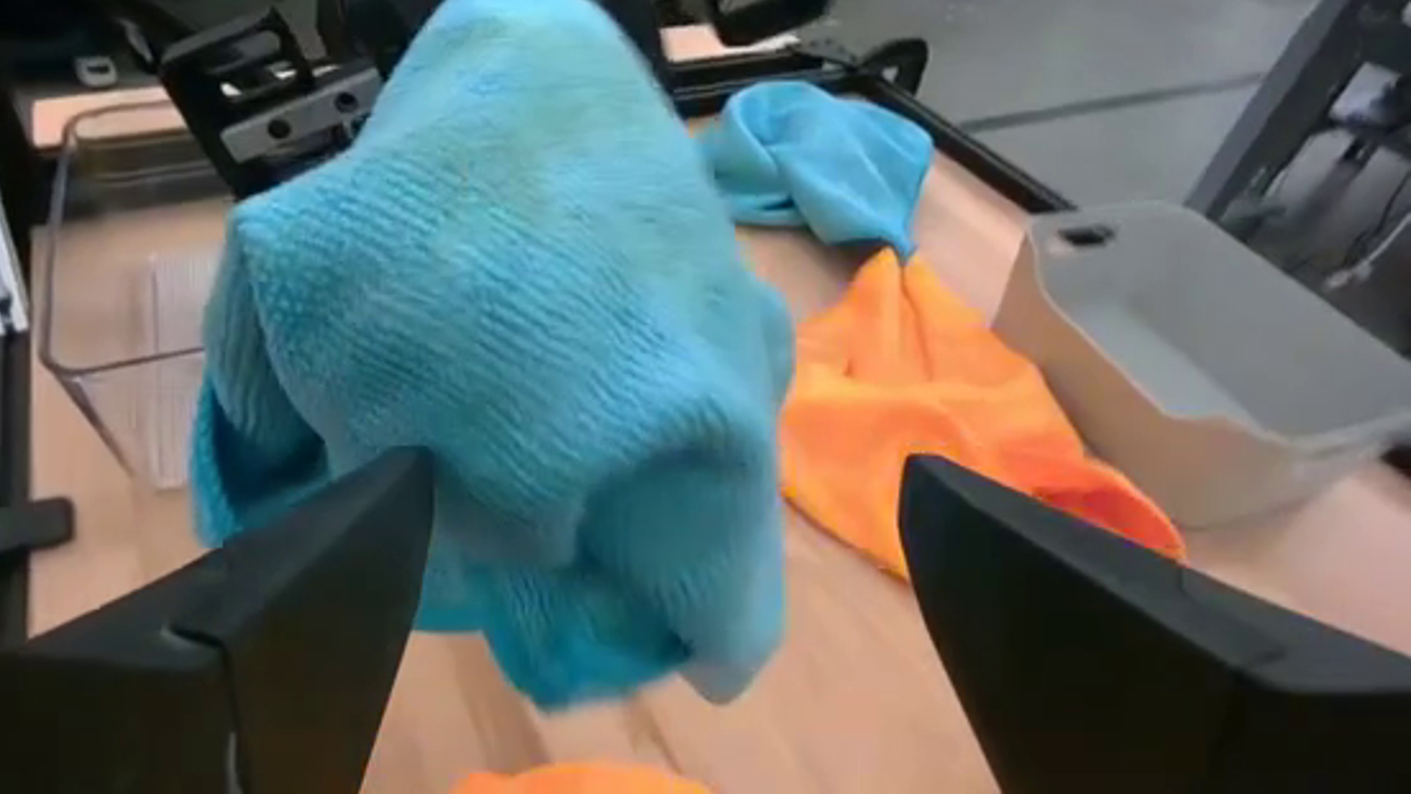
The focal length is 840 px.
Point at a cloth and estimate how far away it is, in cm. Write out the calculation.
Position in the image: (823, 162)
Edge pixels: (702, 136), (921, 188)
Apparent span = √((921 − 702)² + (188 − 136)²) = 225 px
Physical span ≈ 17.4 cm
Depth = focal length × physical span ÷ apparent span = 840 × 17.4 ÷ 225 = 65.0 cm
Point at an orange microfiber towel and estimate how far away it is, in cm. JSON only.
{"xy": [959, 398], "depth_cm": 45.2}
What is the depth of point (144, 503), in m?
0.405
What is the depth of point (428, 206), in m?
0.118
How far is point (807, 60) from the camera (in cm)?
82.0
